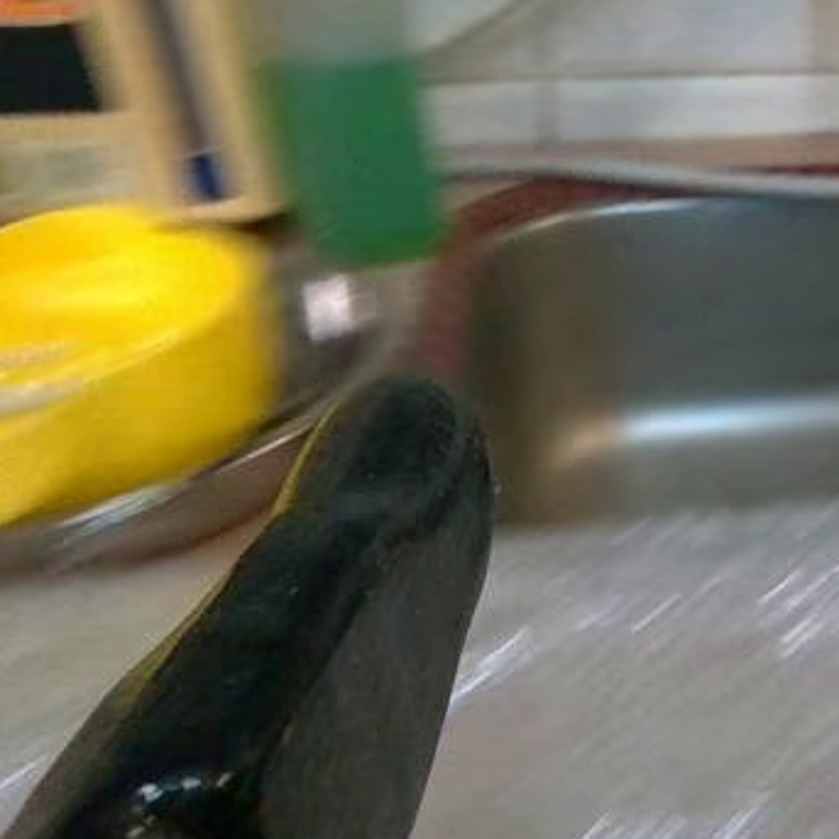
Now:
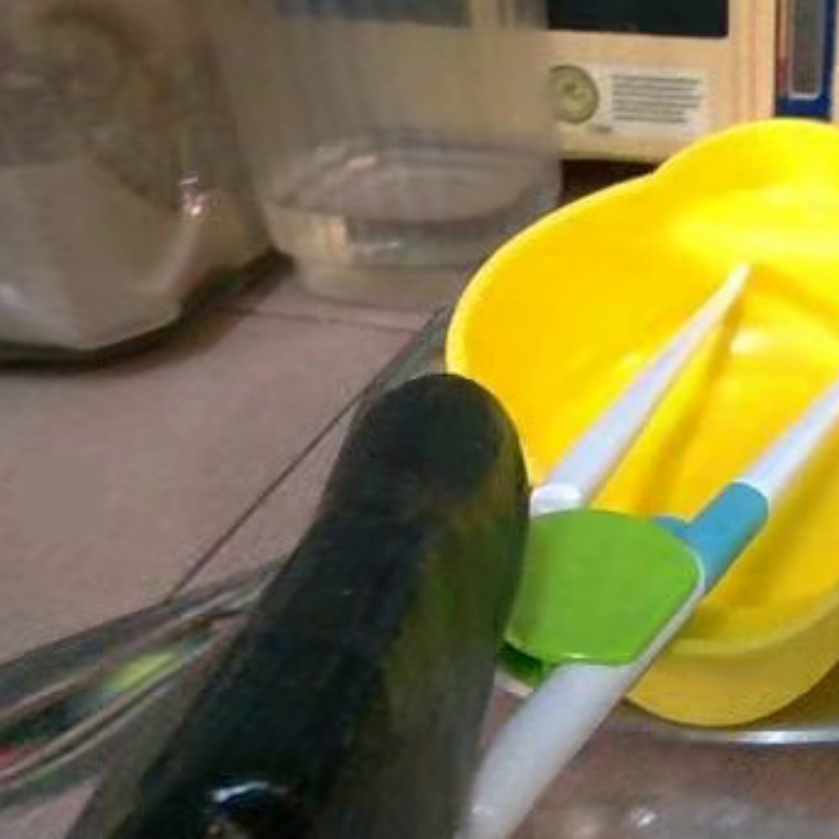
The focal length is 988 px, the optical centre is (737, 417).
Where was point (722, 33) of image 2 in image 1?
[124, 107]
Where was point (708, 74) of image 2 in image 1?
[119, 142]
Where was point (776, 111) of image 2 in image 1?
[185, 166]
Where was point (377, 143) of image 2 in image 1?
out of view
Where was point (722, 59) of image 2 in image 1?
[129, 128]
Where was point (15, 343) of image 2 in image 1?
out of view
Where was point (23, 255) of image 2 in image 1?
out of view
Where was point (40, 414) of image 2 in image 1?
out of view
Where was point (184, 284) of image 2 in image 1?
out of view
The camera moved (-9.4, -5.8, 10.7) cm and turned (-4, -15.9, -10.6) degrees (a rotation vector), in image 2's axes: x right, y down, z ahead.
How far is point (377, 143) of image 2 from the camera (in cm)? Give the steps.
Match in image 1: out of view, so can't triangulate
Estimated depth ≈ 28.4 cm
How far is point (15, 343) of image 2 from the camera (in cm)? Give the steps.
Match in image 1: out of view, so can't triangulate
Estimated depth ≈ 25.4 cm
